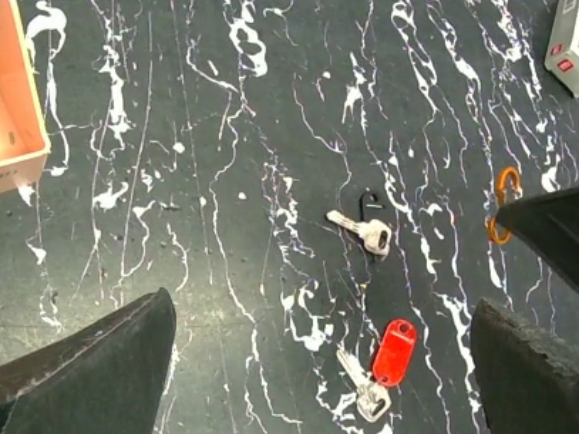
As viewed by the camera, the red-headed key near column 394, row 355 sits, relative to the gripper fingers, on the right.
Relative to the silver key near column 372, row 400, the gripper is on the left.
